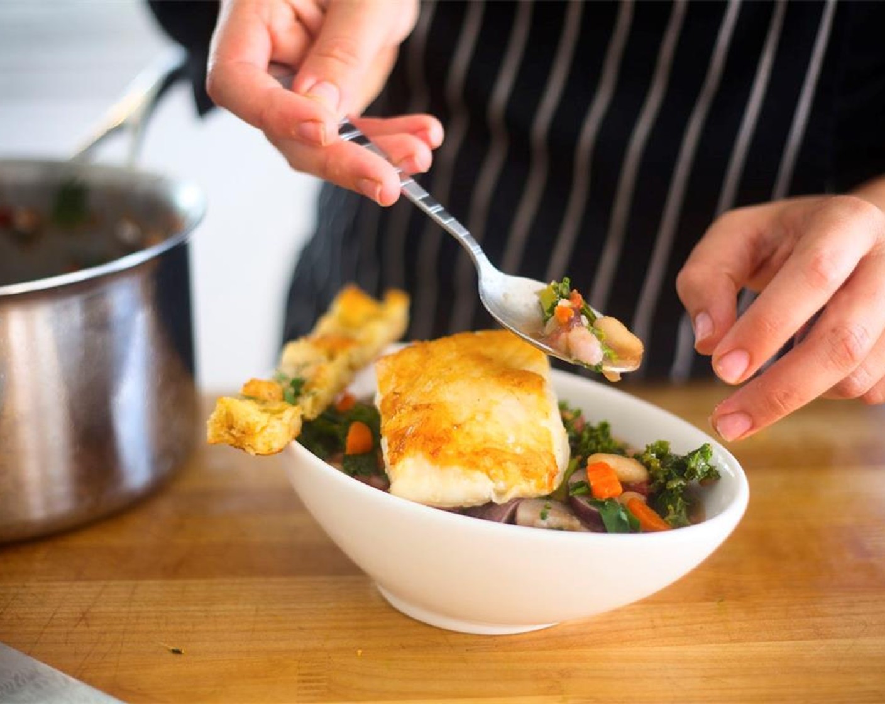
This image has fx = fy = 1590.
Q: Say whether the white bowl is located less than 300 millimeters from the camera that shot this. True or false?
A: False
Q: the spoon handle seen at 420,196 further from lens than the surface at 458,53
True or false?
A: False
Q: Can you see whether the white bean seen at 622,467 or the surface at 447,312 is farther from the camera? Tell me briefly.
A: Probably the surface at 447,312.
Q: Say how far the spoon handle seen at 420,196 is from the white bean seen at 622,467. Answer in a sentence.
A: I get 135 millimeters.
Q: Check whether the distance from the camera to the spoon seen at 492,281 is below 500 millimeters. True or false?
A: False
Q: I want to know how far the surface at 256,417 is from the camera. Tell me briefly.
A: About 622 millimeters from the camera.
